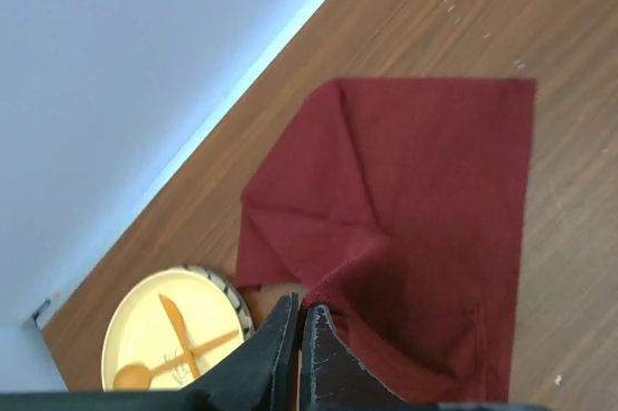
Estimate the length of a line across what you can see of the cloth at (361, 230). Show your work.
Actual span ≈ 30.5 cm
Opposite edges: (242, 220), (521, 245)
Span in pixels = √((521 - 242)² + (245 - 220)²) = 280 px
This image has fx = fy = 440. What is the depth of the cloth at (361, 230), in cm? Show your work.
Depth = focal length × actual span / span in pixels = 440 × 30.5 / 280 = 47.9 cm
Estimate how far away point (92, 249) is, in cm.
61.6
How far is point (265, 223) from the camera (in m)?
0.509
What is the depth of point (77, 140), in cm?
49.8
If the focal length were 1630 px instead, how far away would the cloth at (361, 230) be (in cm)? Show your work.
Depth = focal length × actual span / span in pixels = 1630 × 30.5 / 280 = 177.6 cm
